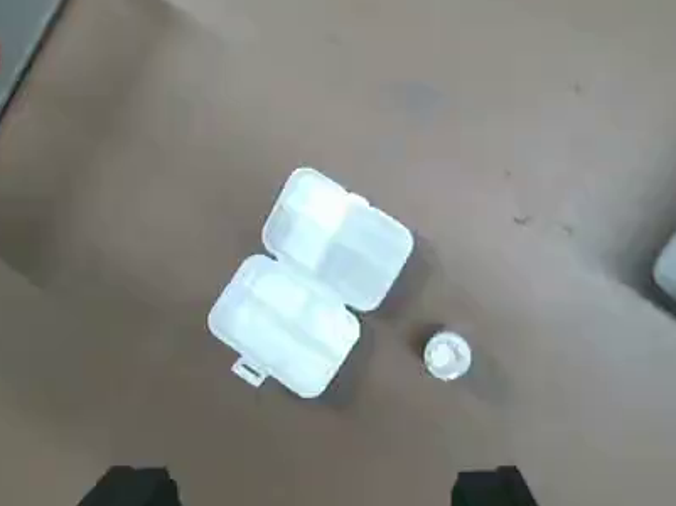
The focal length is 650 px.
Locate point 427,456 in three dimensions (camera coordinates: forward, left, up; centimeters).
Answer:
(50.5, -7.0, -16.0)

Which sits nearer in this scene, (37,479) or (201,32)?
(201,32)

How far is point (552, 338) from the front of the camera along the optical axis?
482mm

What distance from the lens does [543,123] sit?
48.3 centimetres

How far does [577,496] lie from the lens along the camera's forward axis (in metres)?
0.48

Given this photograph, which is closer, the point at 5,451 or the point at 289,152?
the point at 289,152

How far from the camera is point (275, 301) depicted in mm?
517

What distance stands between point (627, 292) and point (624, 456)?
12.2 cm

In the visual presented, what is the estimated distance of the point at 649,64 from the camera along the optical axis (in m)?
0.47

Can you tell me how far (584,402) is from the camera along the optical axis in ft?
1.56

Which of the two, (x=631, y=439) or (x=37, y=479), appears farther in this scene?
(x=37, y=479)

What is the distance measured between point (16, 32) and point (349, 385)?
39.5 centimetres

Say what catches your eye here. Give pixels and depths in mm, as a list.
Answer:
- small medicine bottle (449, 355): 452 mm
- worktop (572, 68): 478 mm

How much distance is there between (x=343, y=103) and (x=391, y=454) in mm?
280

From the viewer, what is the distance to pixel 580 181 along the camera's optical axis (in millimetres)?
477

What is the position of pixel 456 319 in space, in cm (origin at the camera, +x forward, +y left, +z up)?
(49.9, -9.1, -5.1)

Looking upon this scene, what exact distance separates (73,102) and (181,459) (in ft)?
1.05

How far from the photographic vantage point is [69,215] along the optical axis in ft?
1.89
